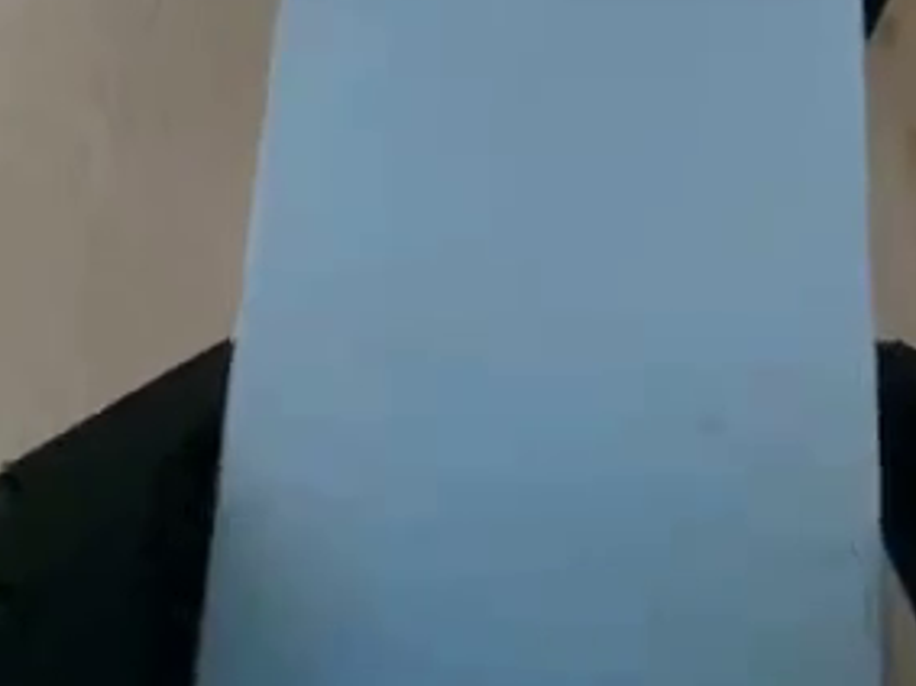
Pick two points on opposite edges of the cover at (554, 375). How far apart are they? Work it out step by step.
Real span ≈ 5.0 cm
Endpoints: (234, 375), (869, 375)
Span in the image = 869 - 234 = 635 px
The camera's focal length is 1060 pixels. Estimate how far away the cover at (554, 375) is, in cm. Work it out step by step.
Depth = focal length × real span / span in the image = 1060 × 5.0 / 635 = 8.3 cm
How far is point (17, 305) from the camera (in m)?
0.143
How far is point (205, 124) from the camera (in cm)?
14.9
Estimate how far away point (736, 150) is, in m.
0.088
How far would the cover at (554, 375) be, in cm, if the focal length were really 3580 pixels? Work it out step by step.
Depth = focal length × real span / span in the image = 3580 × 5.0 / 635 = 28.2 cm
